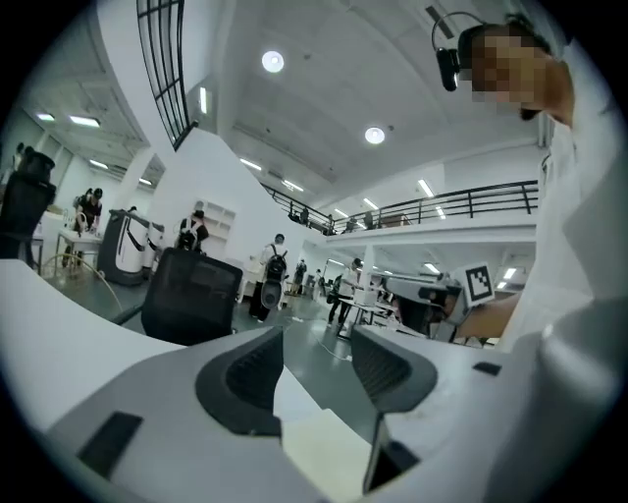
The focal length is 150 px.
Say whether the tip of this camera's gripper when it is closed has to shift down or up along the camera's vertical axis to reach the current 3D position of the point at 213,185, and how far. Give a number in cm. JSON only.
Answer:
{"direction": "up", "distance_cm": 162.9}

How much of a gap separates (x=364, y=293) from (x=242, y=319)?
89.58 inches

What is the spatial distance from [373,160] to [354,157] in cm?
84.0

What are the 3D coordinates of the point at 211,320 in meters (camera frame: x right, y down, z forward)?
(-0.562, 0.368, 0.649)

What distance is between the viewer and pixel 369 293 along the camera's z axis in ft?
8.801

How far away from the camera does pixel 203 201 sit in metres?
2.724

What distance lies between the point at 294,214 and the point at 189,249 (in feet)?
15.124

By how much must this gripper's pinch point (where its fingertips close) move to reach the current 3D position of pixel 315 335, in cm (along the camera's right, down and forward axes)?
(-2.9, 153.2, 246.7)

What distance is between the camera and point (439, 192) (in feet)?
15.872

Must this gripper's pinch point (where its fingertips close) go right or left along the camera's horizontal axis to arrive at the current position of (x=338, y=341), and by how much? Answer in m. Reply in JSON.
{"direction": "right", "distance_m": 0.395}

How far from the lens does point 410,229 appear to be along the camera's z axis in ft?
10.509

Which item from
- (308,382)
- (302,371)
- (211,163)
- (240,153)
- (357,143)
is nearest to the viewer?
(308,382)

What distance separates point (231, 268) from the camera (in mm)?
813

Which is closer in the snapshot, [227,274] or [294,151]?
[227,274]

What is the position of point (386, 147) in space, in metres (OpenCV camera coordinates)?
(2.498, -3.748, 4.368)

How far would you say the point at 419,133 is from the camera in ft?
10.550

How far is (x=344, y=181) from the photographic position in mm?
6413

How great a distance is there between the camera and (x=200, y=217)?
2.272 metres

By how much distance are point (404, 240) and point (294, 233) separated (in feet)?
9.723

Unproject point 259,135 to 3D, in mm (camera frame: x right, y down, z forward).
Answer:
(-2504, -5140, 5241)

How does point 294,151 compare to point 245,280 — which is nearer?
point 245,280

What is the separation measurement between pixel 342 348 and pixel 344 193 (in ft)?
20.263

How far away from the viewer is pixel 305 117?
13.556 ft

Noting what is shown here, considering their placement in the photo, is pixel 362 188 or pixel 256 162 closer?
pixel 362 188

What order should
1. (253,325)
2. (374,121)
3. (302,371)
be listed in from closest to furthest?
(302,371), (253,325), (374,121)

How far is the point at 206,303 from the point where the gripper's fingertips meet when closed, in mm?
855

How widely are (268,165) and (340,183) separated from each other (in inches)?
159.61
